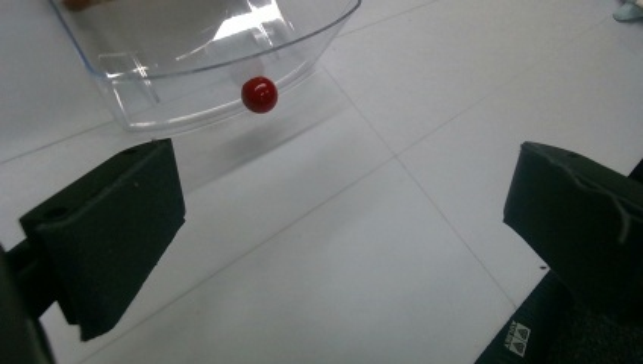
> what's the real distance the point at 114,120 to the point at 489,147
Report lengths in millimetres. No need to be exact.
Approx. 224 millimetres
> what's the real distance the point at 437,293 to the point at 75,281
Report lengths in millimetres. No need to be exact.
Approx. 159 millimetres
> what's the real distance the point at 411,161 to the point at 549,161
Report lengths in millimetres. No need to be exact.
Approx. 127 millimetres
